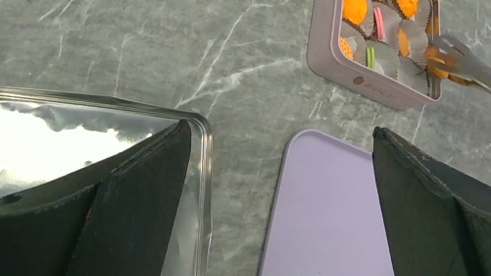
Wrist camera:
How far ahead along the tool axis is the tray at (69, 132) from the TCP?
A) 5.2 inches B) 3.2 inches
B
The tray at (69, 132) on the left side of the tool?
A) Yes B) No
A
